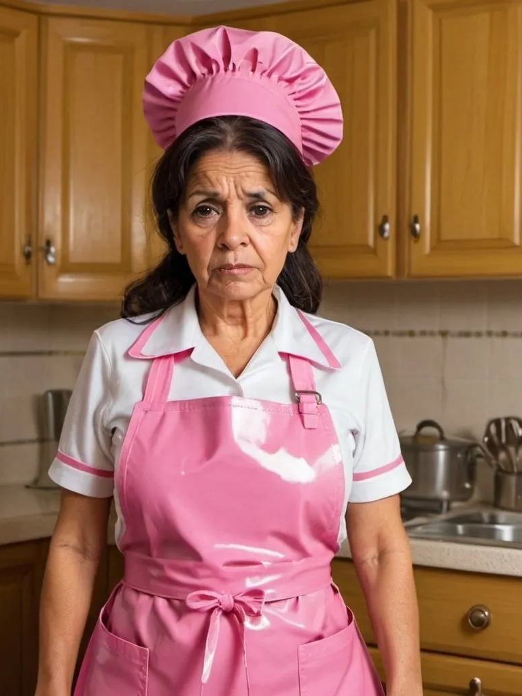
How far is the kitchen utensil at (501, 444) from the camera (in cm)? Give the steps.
Endpoints: (498, 417), (501, 469)
True size ≈ 13.5 cm
Apparent size = sqrt((501 - 498)^2 + (469 - 417)^2) = 52 px
Focal length ≈ 1120 px
Distance = focal length * true size / apparent size = 1120 * 13.5 / 52 = 290.8 cm
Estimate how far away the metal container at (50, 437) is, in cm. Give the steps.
Endpoints: (55, 389), (39, 489)
True size ≈ 30.6 cm
Apparent size = sqrt((55 - 39)^2 + (489 - 389)^2) = 101 px
Distance = focal length * true size / apparent size = 1120 * 30.6 / 101 = 339.3 cm
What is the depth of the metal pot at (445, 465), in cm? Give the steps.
Endpoints: (430, 419), (430, 501)
True size ≈ 21.1 cm
Apparent size = 501 - 419 = 82 px
Distance = focal length * true size / apparent size = 1120 * 21.1 / 82 = 288.2 cm
